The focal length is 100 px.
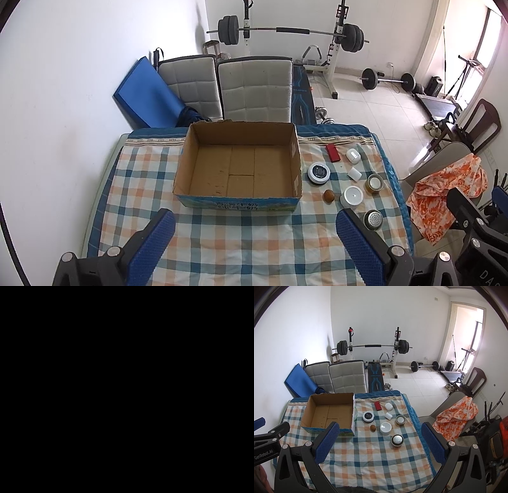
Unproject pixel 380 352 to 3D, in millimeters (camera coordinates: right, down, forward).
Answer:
(29, -1004, 2219)

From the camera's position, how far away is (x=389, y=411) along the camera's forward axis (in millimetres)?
646

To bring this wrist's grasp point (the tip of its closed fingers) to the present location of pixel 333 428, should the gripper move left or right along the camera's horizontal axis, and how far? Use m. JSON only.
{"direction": "left", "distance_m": 0.053}

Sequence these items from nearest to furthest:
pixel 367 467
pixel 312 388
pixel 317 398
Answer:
1. pixel 367 467
2. pixel 317 398
3. pixel 312 388

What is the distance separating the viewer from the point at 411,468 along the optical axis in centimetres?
38.1

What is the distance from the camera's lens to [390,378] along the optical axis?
2.135 meters

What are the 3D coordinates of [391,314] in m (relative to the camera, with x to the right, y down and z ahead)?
(0.254, -1.721, 1.603)

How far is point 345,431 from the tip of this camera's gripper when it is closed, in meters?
0.395

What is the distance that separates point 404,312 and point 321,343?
6.089 feet

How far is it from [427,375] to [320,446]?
2.690 m

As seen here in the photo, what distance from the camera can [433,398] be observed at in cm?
178.1

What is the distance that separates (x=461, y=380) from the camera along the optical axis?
1.779 m

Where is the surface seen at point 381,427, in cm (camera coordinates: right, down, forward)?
(1.3, 18.9, 53.7)

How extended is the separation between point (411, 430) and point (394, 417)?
143 mm

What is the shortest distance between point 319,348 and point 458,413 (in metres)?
2.077

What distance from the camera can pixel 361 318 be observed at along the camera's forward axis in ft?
5.296

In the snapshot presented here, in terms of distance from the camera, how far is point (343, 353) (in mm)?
1739

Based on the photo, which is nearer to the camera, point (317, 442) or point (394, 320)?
point (317, 442)

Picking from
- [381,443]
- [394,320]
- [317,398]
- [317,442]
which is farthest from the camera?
[394,320]

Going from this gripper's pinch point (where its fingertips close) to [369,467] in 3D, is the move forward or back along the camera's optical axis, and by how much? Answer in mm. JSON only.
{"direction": "forward", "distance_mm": 262}

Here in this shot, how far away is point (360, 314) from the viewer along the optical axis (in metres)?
1.539

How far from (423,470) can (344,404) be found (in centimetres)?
66.4

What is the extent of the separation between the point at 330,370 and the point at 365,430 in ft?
2.401

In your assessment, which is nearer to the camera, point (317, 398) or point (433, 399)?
point (317, 398)

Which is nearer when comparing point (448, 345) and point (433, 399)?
point (433, 399)

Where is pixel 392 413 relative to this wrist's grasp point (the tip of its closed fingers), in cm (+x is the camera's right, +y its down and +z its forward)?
(8.3, 9.0, 50.6)

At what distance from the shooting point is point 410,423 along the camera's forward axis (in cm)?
57.1
